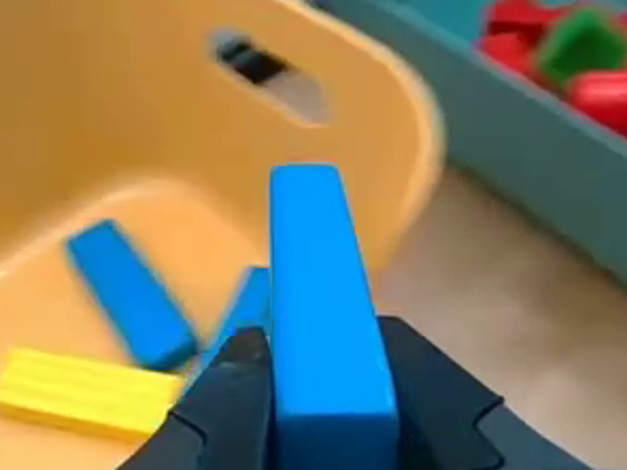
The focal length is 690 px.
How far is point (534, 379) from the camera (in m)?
0.255
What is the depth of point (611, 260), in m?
0.268
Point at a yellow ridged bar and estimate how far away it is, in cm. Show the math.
Pixel: (86, 390)
Opposite edges: (77, 432), (91, 360)
Size in pixels = √((91 − 77)² + (432 − 360)²) = 73 px
True size ≈ 2.7 cm
Depth = focal length × true size / size in pixels = 690 × 2.7 / 73 = 25.5 cm
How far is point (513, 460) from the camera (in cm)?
6.3
